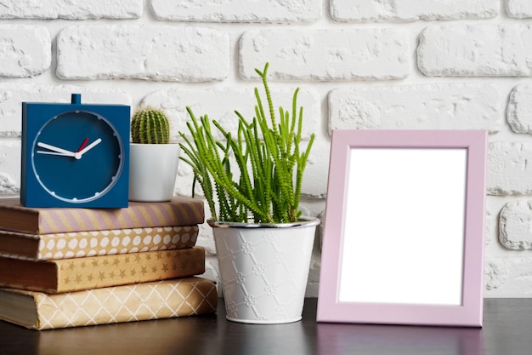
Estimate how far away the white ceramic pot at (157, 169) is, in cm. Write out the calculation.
Edge pixels: (154, 144), (154, 202)
Real size ≈ 6.3 cm
Size in the image = 202 - 144 = 58 px
Focal length ≈ 1460 px
Distance = focal length × real size / size in the image = 1460 × 6.3 / 58 = 158.6 cm
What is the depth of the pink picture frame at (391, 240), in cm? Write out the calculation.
Edge pixels: (401, 130), (401, 324)
Real size ≈ 20.9 cm
Size in the image = 324 - 130 = 194 px
Distance = focal length × real size / size in the image = 1460 × 20.9 / 194 = 157.3 cm
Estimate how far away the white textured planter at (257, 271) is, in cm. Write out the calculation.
Edge pixels: (208, 223), (319, 223)
Real size ≈ 11.8 cm
Size in the image = 319 - 208 = 111 px
Distance = focal length × real size / size in the image = 1460 × 11.8 / 111 = 155.2 cm
